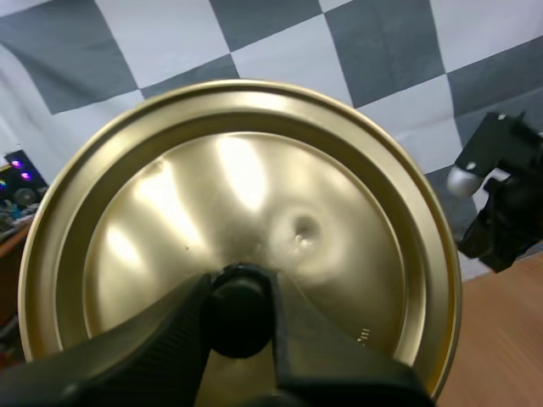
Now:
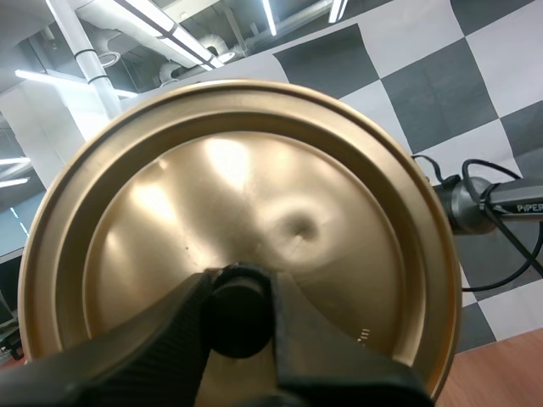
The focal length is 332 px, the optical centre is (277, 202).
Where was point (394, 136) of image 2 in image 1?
[336, 87]
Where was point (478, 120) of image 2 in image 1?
[426, 74]
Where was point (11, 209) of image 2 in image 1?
out of view
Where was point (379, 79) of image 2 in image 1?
[322, 13]
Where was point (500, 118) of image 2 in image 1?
[447, 73]
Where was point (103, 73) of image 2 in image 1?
out of view
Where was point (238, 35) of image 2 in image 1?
out of view
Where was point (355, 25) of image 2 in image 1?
out of view
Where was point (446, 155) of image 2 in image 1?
[389, 112]
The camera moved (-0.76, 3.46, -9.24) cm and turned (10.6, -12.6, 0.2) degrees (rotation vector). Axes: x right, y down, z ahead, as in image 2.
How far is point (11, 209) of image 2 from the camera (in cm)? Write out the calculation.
Same point in image 1: out of view, so can't triangulate
Depth ≈ 477.9 cm
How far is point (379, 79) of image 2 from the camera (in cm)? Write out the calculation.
Same point in image 1: (322, 13)
Lens distortion: small
Without the rotation = (322, 13) rotated by (-10.6, 12.6, -0.2) degrees = (392, 80)
Parallax in x = 392 − 379 = 13 px
Pixels from centre = 392 − 277 = 115 px
Depth = (focal length × move right − pixels from centre × move ahead) / parallax = (332 × (-0.76) − 115 × (-9.24)) / 13 = (-252.32 − (-1062.6)) / 13 = 810.28 / 13 = 62.3 cm
